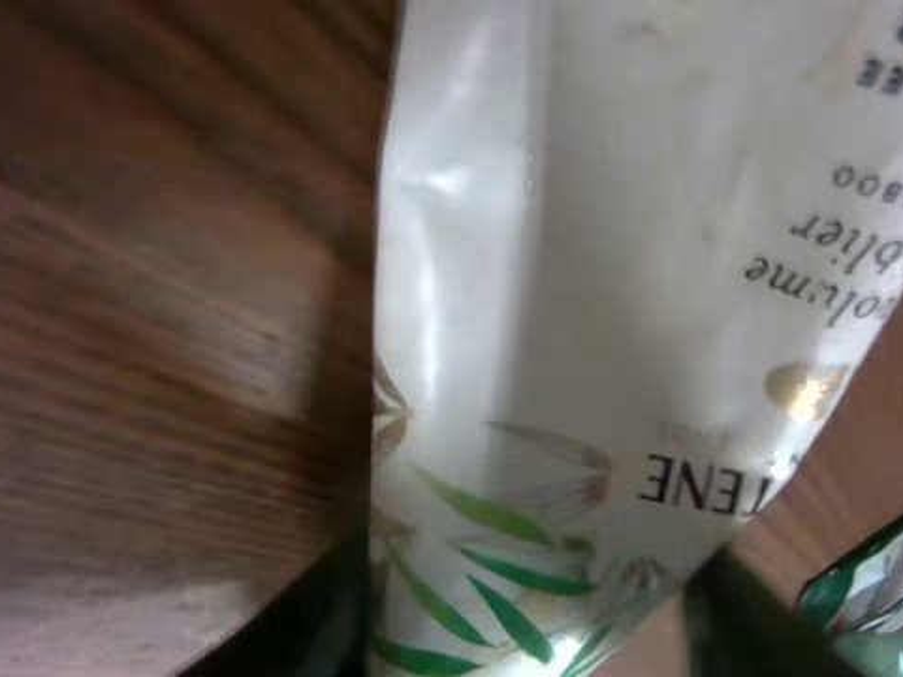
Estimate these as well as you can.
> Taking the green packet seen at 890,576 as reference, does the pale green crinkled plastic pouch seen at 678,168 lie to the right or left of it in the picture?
left
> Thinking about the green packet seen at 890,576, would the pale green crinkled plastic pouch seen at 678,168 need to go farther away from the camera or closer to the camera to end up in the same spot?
farther
